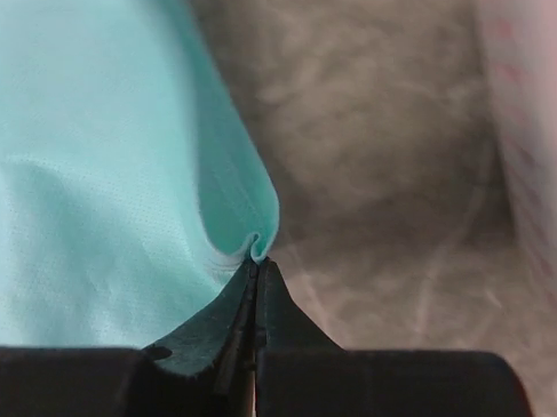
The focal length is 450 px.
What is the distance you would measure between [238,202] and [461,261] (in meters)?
0.091

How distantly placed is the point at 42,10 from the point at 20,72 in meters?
0.024

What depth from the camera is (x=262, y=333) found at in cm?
8.6

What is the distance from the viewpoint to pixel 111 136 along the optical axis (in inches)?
6.49

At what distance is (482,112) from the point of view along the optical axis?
0.525ft

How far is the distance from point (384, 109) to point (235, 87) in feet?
0.177

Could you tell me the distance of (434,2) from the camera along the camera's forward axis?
150 mm

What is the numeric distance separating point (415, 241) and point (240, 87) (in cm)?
8.9

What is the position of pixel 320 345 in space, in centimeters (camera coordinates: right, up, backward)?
(0.7, -2.4, -7.9)

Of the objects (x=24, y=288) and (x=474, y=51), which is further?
(x=24, y=288)

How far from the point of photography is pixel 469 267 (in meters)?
0.178

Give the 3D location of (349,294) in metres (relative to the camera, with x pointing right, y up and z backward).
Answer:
(0.029, -0.035, -0.183)

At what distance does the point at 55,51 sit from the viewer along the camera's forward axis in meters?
0.157

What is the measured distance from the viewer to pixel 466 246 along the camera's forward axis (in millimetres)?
175

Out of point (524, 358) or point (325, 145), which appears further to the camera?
point (524, 358)

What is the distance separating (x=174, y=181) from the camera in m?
0.165

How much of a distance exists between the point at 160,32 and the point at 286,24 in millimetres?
43

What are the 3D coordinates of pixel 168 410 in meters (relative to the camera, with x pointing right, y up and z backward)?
(-0.011, -0.019, -0.042)

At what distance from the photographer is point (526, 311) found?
183 millimetres

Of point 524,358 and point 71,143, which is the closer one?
point 71,143
